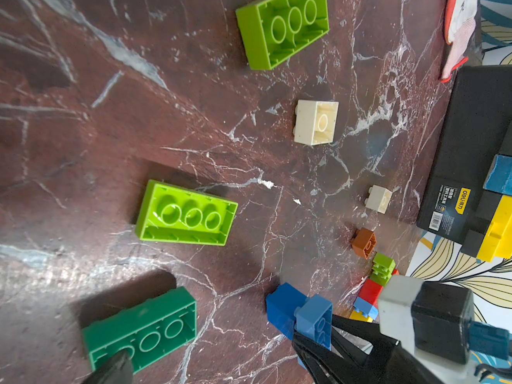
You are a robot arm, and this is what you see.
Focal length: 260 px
Question: Suppose the dark green brick seen at (142, 334) slid a tiny bit left within the picture. Would its on-screen distance from the cream square brick seen at (315, 122) grow?
Answer: Yes

Question: To slide the dark green brick seen at (142, 334) toward the brown square brick seen at (365, 242), which way do I push it, left or right, from the camera's view?
Answer: Right

Question: To get the brown square brick seen at (365, 242) more centred, should the arm rotate the camera a bit right?
Answer: Yes

Question: After exchanging the positions of the brown square brick seen at (365, 242) and the cream square brick seen at (315, 122), would the camera see the cream square brick seen at (315, 122) as the nearer of the two?
Answer: No

